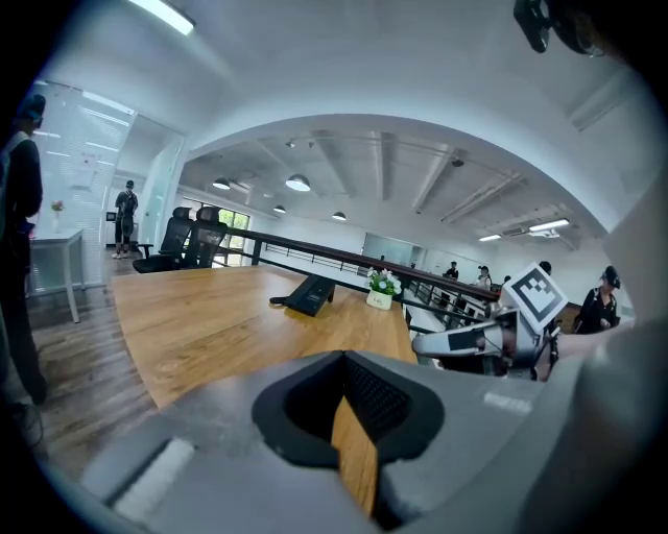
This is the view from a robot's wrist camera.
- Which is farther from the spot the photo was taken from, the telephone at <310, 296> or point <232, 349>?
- The telephone at <310, 296>
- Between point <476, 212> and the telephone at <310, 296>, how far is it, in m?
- 5.81 metres
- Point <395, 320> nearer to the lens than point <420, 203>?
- Yes
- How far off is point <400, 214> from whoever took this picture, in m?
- 5.13 metres
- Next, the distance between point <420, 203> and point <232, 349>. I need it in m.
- 5.70 metres
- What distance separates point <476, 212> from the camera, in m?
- 3.78 metres
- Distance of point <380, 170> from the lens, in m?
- 3.67 metres
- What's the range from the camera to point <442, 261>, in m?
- 4.82 metres
